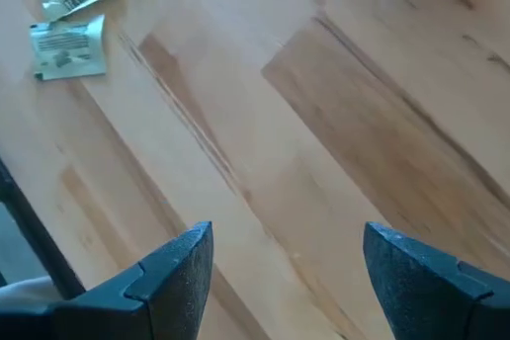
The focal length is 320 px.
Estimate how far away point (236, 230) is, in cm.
17.5
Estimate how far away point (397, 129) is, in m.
0.14
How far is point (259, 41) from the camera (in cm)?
16.0
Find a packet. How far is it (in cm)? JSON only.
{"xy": [66, 43], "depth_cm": 19.8}
